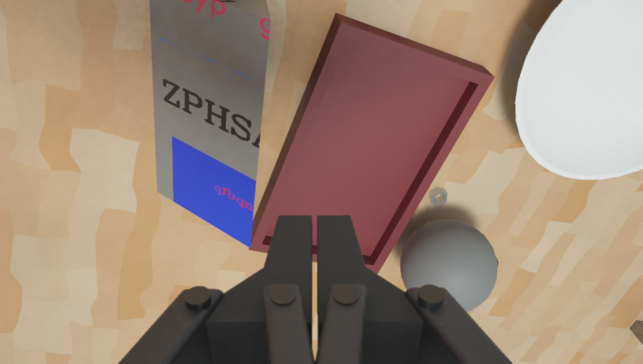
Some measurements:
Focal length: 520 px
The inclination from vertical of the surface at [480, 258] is 38°.
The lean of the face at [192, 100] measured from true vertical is 47°.
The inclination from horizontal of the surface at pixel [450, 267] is 49°.
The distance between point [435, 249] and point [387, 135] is 0.07 meters.
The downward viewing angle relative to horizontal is 54°.
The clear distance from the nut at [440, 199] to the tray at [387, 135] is 0.01 meters.
